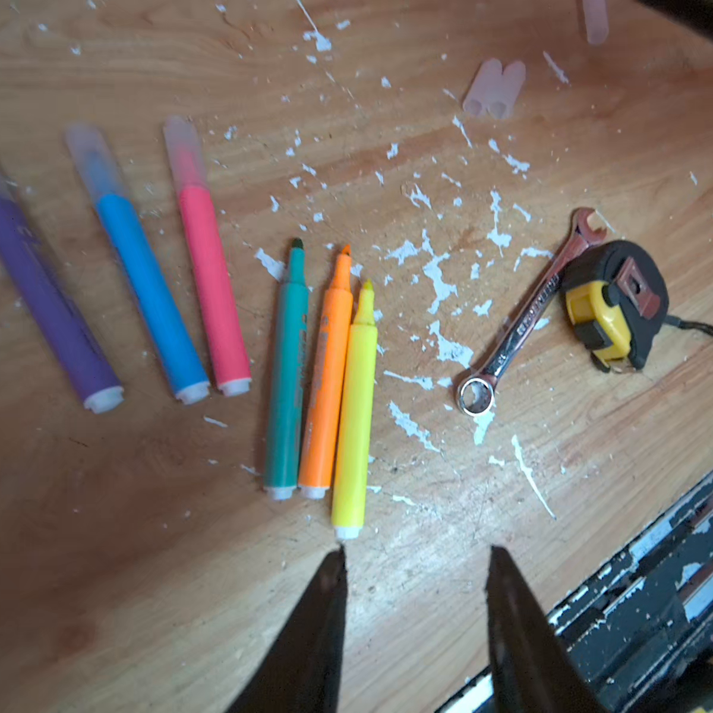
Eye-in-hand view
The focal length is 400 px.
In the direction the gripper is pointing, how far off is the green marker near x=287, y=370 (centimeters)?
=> Approx. 11.1 centimeters
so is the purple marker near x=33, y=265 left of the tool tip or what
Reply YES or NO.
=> YES
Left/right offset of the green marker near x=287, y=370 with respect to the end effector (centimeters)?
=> 5.8 centimeters left
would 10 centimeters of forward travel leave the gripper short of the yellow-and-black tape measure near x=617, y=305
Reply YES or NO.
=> YES
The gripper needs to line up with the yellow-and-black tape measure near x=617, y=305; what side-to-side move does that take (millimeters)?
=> 125 millimeters right
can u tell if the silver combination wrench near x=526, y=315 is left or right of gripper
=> Right
